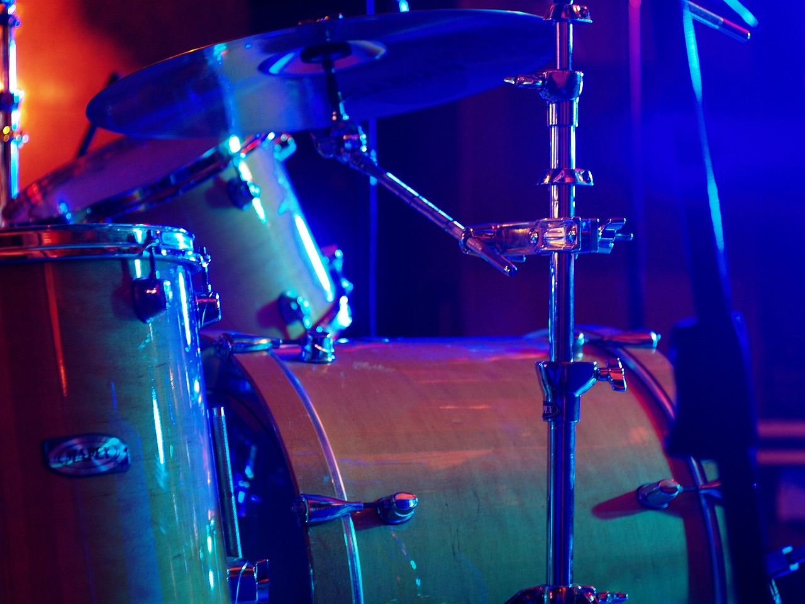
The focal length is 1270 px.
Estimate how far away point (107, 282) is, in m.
1.106
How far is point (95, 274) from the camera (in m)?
1.101
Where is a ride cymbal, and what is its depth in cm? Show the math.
Location: (299, 80)
Edges: (87, 112), (551, 35)
Apparent size = √((551 - 87)² + (112 - 35)²) = 470 px
Physical size ≈ 52.5 cm
Depth = focal length × physical size / apparent size = 1270 × 52.5 / 470 = 141.9 cm
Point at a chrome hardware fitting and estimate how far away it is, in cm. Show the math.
Location: (548, 236)
Edges: (461, 240), (630, 235)
Apparent size = √((630 - 461)² + (240 - 235)²) = 169 px
Physical size ≈ 15.1 cm
Depth = focal length × physical size / apparent size = 1270 × 15.1 / 169 = 113.5 cm
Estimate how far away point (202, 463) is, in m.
1.164
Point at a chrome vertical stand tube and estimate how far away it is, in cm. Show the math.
Location: (563, 333)
Edges: (560, 583), (563, 19)
Apparent size = √((563 - 560)² + (583 - 19)²) = 564 px
Physical size ≈ 51.6 cm
Depth = focal length × physical size / apparent size = 1270 × 51.6 / 564 = 116.2 cm
